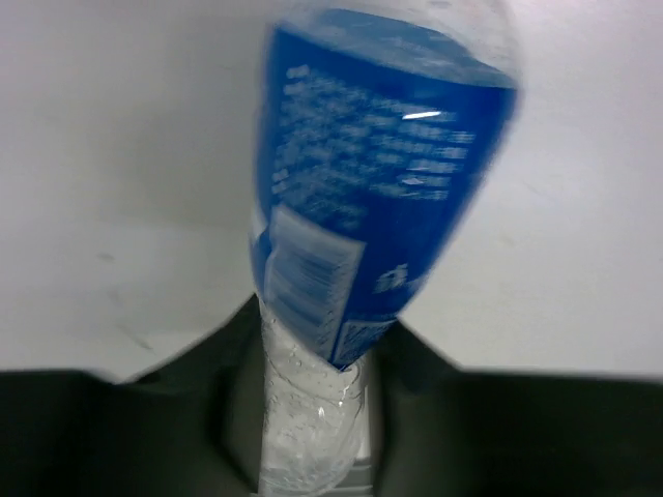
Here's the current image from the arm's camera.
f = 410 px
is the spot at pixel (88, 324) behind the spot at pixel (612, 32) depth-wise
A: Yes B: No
A: Yes
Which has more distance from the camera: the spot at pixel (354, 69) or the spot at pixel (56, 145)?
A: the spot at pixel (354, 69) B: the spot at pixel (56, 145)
B: the spot at pixel (56, 145)
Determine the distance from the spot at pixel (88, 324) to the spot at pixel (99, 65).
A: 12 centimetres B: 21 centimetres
A: 12 centimetres
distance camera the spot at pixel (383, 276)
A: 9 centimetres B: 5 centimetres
A: 9 centimetres
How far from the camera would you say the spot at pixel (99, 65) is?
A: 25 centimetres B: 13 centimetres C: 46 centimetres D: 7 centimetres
B: 13 centimetres
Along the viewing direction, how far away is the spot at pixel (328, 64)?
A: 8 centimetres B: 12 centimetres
A: 8 centimetres
